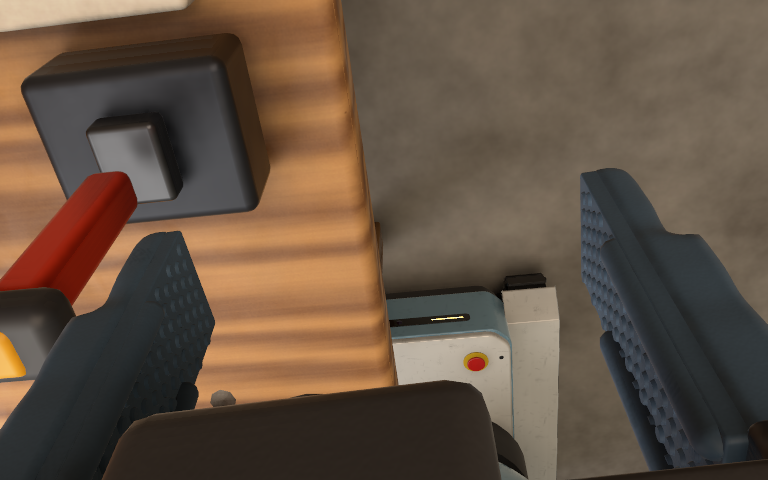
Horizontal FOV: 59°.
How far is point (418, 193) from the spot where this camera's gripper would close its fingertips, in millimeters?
1164

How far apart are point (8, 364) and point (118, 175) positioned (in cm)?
12.6

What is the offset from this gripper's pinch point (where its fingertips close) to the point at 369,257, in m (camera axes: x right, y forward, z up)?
(-0.011, 0.354, -0.010)

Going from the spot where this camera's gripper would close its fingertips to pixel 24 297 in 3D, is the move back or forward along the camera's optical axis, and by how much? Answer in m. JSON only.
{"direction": "forward", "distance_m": 0.089}

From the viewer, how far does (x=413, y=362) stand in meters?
1.274

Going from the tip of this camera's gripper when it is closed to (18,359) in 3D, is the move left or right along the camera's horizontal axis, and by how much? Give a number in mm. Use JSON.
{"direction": "left", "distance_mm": 135}

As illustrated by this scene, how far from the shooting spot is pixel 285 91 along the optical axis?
0.439m

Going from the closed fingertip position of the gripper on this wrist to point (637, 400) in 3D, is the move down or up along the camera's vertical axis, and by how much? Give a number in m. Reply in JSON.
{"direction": "down", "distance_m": 0.026}

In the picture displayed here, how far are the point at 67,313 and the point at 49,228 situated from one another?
68mm

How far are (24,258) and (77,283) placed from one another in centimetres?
2.3

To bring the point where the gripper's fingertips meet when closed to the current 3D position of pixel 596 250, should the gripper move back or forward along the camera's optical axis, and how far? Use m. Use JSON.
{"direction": "back", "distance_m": 0.021}

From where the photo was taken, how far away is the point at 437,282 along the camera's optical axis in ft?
4.691

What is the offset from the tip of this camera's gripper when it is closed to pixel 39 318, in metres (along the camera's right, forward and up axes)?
(-0.124, 0.083, -0.025)

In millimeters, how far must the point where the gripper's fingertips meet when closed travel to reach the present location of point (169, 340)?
52

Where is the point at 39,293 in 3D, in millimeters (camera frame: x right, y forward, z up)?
(-127, 248, -20)

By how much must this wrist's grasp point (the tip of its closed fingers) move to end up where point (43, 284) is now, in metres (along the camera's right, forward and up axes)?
(-0.136, 0.110, -0.015)

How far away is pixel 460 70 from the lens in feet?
3.886

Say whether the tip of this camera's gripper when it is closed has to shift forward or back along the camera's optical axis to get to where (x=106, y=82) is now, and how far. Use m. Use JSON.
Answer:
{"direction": "forward", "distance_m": 0.218}

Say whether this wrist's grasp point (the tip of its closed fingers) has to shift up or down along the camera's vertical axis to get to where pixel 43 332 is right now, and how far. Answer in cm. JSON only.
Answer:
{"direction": "down", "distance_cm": 3.0}

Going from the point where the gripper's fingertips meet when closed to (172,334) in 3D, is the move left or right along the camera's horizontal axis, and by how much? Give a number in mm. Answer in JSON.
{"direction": "left", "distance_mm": 45}
